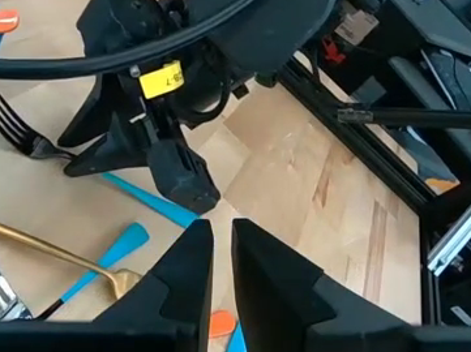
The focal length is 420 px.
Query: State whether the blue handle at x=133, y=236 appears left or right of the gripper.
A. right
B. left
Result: B.
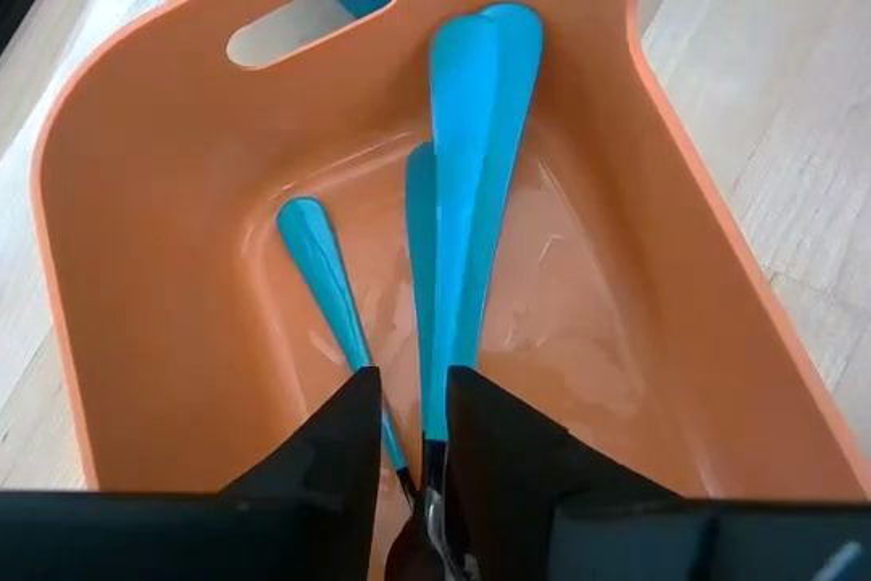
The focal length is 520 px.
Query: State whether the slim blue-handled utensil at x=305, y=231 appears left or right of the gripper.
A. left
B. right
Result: A.
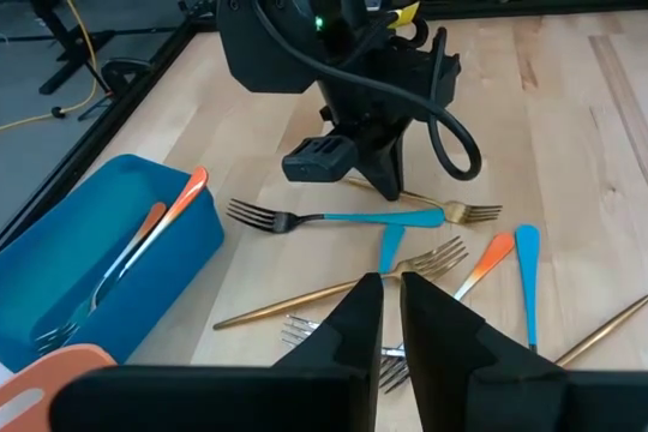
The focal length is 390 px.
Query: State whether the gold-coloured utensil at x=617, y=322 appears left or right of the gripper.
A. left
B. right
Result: B.
